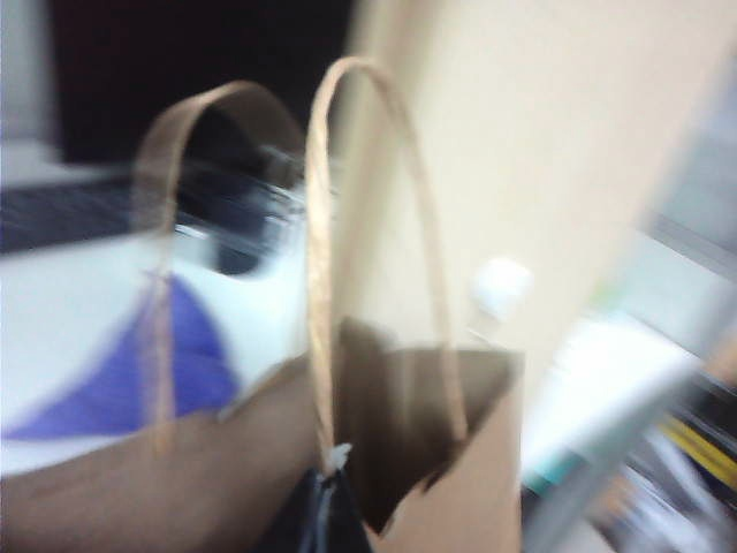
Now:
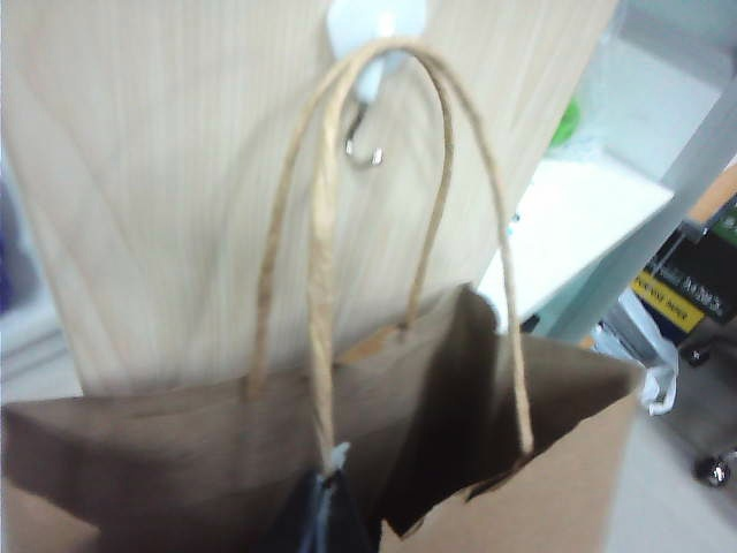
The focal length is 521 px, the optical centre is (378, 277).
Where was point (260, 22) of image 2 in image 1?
[456, 291]
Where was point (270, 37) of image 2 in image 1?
[458, 296]
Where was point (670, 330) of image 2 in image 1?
[708, 479]
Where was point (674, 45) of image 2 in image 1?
[679, 239]
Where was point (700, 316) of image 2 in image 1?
[736, 468]
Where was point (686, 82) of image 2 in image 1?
[692, 267]
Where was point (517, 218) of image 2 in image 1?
[557, 364]
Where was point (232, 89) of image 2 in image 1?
[440, 313]
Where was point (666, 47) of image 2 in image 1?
[673, 240]
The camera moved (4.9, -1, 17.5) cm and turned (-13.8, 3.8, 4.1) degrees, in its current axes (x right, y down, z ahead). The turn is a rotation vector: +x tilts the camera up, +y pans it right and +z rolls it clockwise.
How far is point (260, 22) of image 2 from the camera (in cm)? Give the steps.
Same point in image 1: (456, 291)
Lens distortion: small
With the camera's turn undone = (456, 291) rotated by (13.8, -3.8, -4.1) degrees = (419, 160)
Parallax in x = 419 - 260 = 159 px
Pixels from centre = 419 - 378 = 41 px
Depth = (focal length * move right - pixels from centre * move ahead) / parallax = (521 * 4.9 - 41 * 17.5) / 159 = (2552.9 - 717.5) / 159 = 1835.4 / 159 = 11.5 cm
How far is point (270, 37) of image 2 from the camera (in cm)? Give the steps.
Same point in image 1: (458, 296)
Lens distortion: small
With the camera's turn undone = (458, 296) rotated by (13.8, -3.8, -4.1) degrees = (421, 165)
Parallax in x = 421 - 270 = 151 px
Pixels from centre = 421 - 378 = 43 px
Depth = (focal length * move right - pixels from centre * move ahead) / parallax = (521 * 4.9 - 43 * 17.5) / 151 = (2552.9 - 752.5) / 151 = 1800.4 / 151 = 11.9 cm
